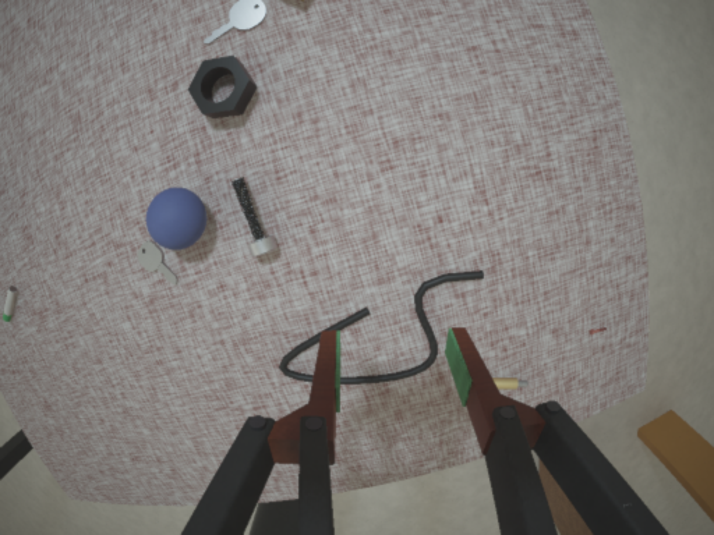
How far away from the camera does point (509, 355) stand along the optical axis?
273 mm

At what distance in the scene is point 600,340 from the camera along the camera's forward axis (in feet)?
0.88

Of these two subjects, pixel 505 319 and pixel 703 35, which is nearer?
pixel 505 319

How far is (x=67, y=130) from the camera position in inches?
9.22

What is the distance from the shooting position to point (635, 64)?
95.4 cm

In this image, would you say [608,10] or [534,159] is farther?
[608,10]

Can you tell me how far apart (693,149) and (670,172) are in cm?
19.6

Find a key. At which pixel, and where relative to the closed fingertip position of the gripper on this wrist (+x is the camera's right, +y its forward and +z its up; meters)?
[155, 261], offset (-0.168, 0.119, 0.033)

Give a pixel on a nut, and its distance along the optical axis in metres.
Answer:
[209, 80], 0.219 metres

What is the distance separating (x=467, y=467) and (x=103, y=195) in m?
1.55

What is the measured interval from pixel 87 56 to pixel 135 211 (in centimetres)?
15.0

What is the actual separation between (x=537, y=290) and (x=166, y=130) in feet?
0.99

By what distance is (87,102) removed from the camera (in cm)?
22.9

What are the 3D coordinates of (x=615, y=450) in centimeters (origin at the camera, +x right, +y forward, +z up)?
(125.0, 133.7, -88.6)

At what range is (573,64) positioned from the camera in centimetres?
21.9

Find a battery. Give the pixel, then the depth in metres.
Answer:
(9, 304), 0.263 metres

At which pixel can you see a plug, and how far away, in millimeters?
(509, 383), 268 millimeters

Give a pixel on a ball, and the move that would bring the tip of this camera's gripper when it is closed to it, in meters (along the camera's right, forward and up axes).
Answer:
(176, 218), offset (-0.126, 0.075, 0.059)

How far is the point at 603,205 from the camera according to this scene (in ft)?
0.80

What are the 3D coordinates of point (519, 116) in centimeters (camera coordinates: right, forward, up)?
(11.5, 23.1, 10.7)

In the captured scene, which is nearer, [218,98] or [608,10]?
[218,98]

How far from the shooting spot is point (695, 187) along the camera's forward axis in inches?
41.27

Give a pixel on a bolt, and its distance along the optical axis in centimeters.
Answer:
(248,208), 23.7 centimeters
